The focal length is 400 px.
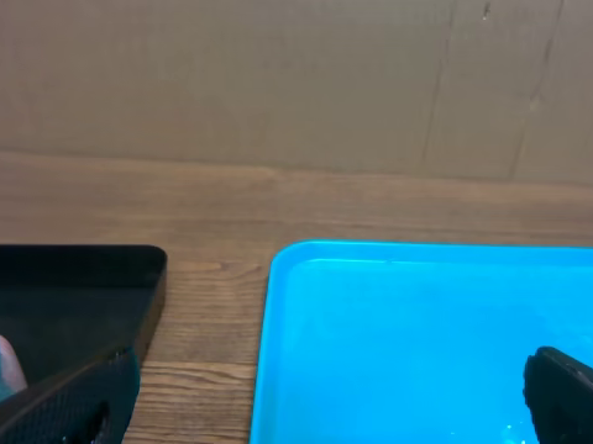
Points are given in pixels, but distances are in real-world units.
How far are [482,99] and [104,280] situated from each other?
1.733 feet

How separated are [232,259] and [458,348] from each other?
227 millimetres

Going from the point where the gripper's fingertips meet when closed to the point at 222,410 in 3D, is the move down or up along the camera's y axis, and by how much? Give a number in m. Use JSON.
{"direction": "down", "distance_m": 0.090}

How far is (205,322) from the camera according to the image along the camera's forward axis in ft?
1.101

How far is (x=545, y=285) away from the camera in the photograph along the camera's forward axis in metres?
0.377

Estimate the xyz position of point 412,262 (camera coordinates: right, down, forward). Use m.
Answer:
(0.120, 0.041, 0.406)

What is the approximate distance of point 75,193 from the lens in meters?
0.525

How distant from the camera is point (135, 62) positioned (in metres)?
0.569

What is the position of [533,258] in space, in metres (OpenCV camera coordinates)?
(0.253, 0.039, 0.406)

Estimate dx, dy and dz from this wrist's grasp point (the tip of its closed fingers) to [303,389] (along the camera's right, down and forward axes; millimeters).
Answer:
(-3, 82, 182)

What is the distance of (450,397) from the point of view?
27.1 centimetres

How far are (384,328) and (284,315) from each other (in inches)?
3.31

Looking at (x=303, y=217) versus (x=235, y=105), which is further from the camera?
(x=235, y=105)

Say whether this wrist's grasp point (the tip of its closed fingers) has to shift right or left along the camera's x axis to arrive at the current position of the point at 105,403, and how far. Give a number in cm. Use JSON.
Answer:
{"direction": "left", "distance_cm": 4.7}

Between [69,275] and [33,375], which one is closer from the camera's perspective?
[33,375]

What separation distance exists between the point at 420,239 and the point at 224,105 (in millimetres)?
339

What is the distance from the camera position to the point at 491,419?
25.6cm

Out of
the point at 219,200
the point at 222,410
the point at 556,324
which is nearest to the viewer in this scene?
the point at 222,410

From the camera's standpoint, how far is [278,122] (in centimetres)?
59.5

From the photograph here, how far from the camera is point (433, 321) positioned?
0.335m

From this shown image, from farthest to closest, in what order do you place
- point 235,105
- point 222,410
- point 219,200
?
point 235,105
point 219,200
point 222,410

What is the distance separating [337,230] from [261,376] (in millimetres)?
229

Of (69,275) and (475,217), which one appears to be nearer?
(69,275)

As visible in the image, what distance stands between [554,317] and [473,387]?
125 millimetres

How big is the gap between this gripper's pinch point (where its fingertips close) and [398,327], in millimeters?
251

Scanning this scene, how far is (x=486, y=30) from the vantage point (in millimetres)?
514

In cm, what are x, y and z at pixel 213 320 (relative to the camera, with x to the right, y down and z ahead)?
(-6.8, 8.1, 33.8)
